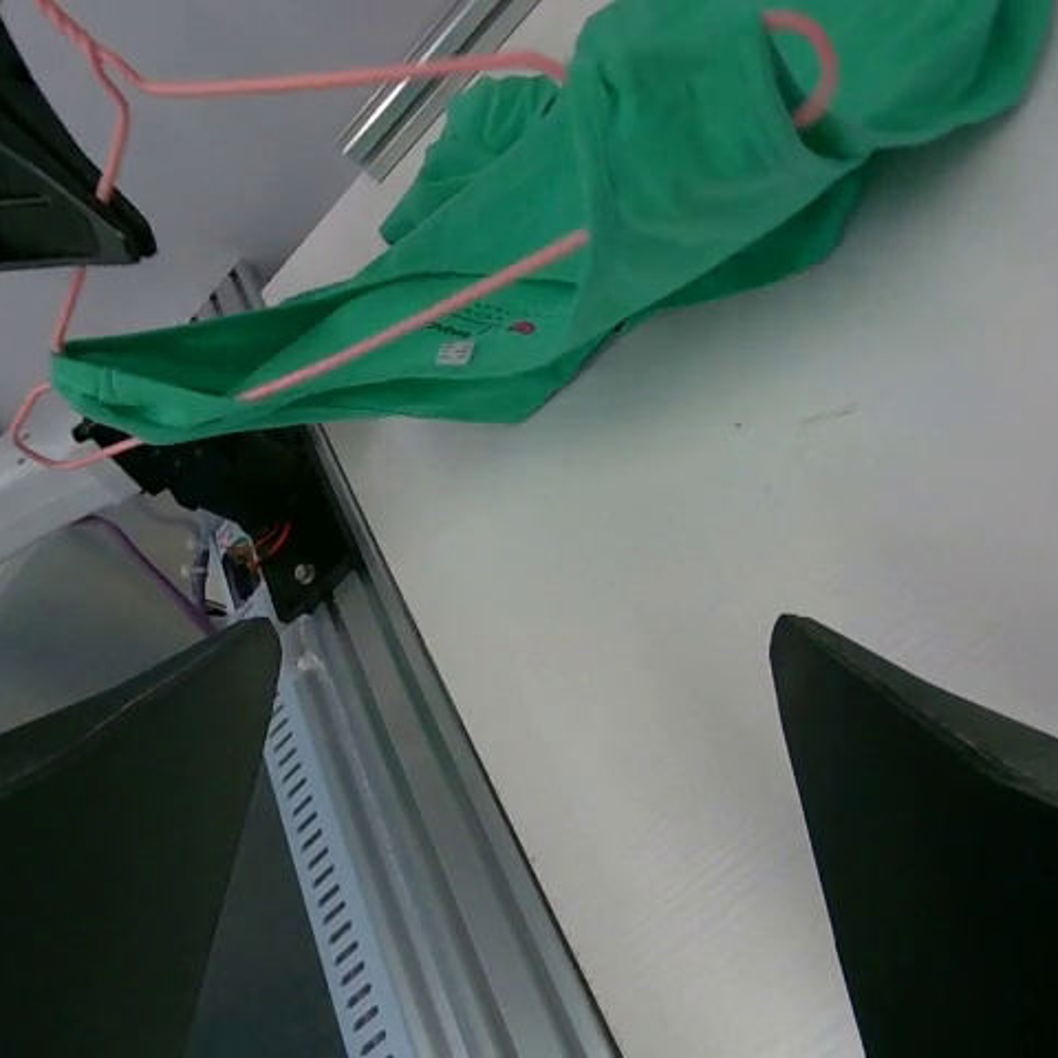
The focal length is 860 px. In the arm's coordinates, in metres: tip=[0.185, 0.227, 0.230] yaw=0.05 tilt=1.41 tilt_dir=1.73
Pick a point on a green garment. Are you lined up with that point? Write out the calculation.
Green garment: at (666, 148)
Where the gripper would land if lowered straight down: (870, 824)
Offset right in the image ≈ 0.013 m (as if seen from straight overhead; perspective puts the point's pixel left of the landing spot)
Offset up in the image ≈ 0.187 m
Image right, in the arm's axes = (cos(yaw), sin(yaw)) = (cos(0.05), sin(0.05)) = (0.999, 0.050)
Image up, in the arm's axes = (-sin(yaw), cos(yaw)) = (-0.050, 0.999)
Move = offset right × image right + offset up × image up = 0.013 × (0.999, 0.050) + 0.187 × (-0.050, 0.999) = (0.004, 0.187) m
New position = tip + move = (0.185, 0.227) + (0.004, 0.187) = (0.189, 0.414) m
Distance to move = √(0.004² + 0.187²) = 0.187 m
Lined up (within 0.02 m)? 0.187 ≥ 0.02, so no
